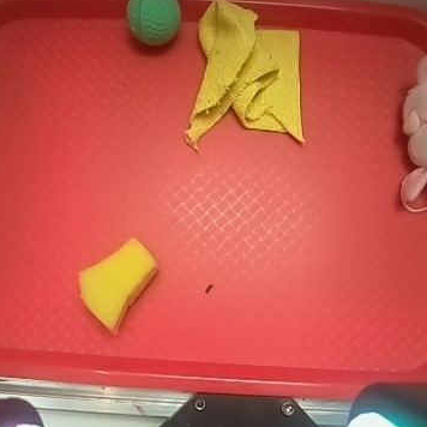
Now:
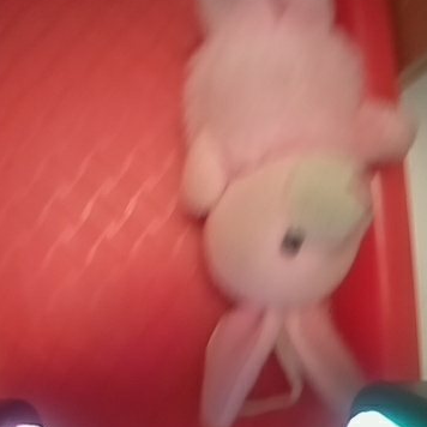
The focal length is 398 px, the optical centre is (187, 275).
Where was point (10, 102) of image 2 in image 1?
[341, 94]
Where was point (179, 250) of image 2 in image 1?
[393, 152]
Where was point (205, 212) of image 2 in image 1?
[412, 133]
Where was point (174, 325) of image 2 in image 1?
[388, 177]
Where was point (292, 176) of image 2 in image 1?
out of view
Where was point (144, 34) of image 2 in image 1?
[387, 80]
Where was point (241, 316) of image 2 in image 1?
[417, 170]
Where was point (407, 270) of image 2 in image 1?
out of view
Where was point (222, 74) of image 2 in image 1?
[423, 94]
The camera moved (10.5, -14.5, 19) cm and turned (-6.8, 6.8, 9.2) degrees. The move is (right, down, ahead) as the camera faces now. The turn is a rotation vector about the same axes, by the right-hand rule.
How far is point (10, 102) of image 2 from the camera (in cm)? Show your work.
Match in image 1: (341, 94)
Lens distortion: too large to triangulate
Depth ≈ 10.2 cm
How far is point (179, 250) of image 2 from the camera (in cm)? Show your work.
Match in image 1: (393, 152)
Lens distortion: too large to triangulate
Depth ≈ 10.9 cm
